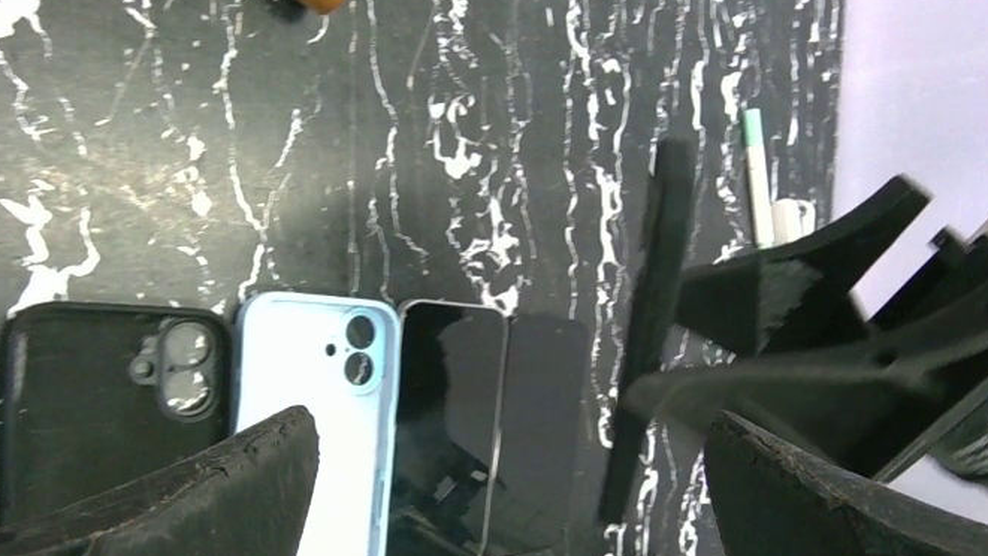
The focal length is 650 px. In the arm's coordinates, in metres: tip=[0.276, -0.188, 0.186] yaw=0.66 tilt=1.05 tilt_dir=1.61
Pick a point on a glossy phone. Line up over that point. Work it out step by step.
Glossy phone: pixel (453, 334)
Where the gripper would land: (226, 360)
Error right in the image ≈ 0.117 m
Error up in the image ≈ 0.005 m
Image right, in the arm's axes = (cos(yaw), sin(yaw)) = (cos(0.66), sin(0.66)) = (0.790, 0.613)
Image up, in the arm's axes = (-sin(yaw), cos(yaw)) = (-0.613, 0.790)
Move = error right * image right + error up * image up = 0.117 * (0.790, 0.613) + 0.005 * (-0.613, 0.790) = (0.089, 0.076) m
Goal = tip + move = (0.276, -0.188) + (0.089, 0.076) = (0.365, -0.112) m
Length of the move = sqrt(0.089^2 + 0.076^2) = 0.117 m
Lined up before moving (within 0.02 m)? 0.117 >= 0.02, so no
